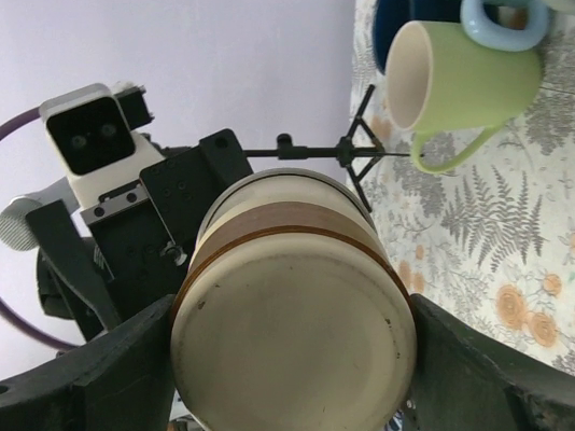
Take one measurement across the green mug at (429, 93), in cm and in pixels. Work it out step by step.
Actual size ≈ 10.4 cm
Opposite edges: (386, 78), (506, 120)
Size in the image = √((506 - 386)² + (120 - 78)²) = 127 px
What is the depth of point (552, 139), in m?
0.354
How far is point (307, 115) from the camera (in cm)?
83.9
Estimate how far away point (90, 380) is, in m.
0.076
